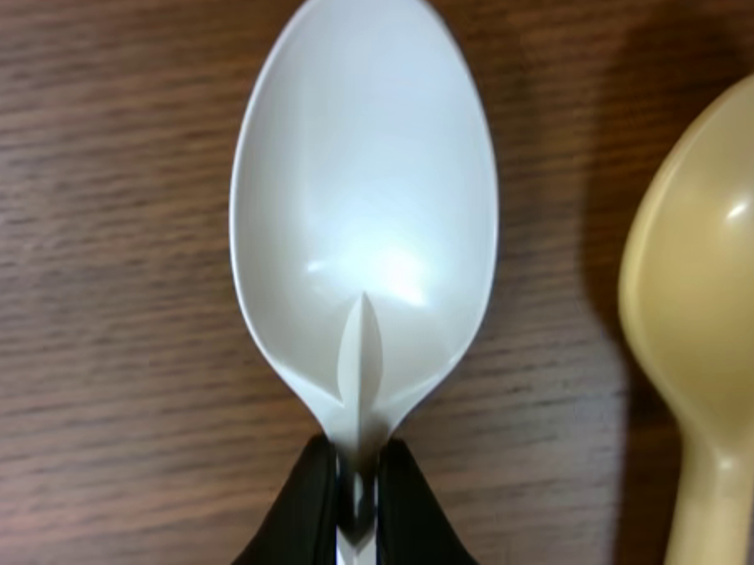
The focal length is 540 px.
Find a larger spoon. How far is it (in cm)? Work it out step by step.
Pixel: (363, 199)
Endpoints: (231, 238), (496, 238)
Apparent size = 496 - 231 = 265 px
Actual size ≈ 4.1 cm
Distance = focal length × actual size / apparent size = 540 × 4.1 / 265 = 8.4 cm
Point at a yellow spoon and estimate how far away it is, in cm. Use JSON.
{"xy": [734, 232], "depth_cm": 7.8}
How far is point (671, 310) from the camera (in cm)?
8.2
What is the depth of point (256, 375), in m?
0.093
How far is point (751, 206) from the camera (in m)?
0.077
